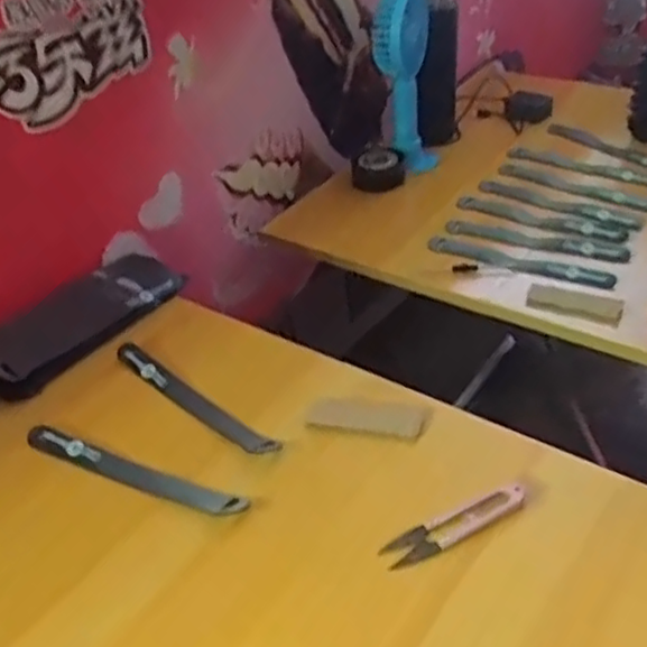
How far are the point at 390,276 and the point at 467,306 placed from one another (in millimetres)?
94

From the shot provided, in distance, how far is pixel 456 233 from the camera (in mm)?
851

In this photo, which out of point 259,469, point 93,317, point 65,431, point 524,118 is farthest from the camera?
point 524,118

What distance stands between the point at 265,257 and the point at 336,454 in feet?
1.99

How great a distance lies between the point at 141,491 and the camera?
53.8cm

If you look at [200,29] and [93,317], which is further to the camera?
[200,29]

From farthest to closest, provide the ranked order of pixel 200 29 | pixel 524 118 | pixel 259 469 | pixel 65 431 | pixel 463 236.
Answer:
pixel 524 118, pixel 463 236, pixel 200 29, pixel 65 431, pixel 259 469

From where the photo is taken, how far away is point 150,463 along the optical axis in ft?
1.85

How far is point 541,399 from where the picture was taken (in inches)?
54.27

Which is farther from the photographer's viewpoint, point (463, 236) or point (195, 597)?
point (463, 236)

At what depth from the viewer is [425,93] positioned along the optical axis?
3.115 ft

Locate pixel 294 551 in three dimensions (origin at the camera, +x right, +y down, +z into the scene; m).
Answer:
(-0.019, 0.148, 0.493)

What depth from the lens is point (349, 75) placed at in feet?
3.16

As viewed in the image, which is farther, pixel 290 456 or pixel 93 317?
pixel 93 317

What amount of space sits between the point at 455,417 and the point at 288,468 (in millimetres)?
133

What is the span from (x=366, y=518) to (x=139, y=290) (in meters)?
0.34

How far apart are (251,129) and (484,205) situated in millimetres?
295

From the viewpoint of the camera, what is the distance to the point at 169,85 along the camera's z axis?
2.509 feet

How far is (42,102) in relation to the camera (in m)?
0.66

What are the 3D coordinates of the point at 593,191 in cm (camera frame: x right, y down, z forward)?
(33.4, -16.4, 92.5)

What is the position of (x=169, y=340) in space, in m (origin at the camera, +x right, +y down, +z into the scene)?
(-0.136, 0.015, 0.664)

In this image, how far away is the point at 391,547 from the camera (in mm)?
484

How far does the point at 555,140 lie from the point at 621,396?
51.2 cm
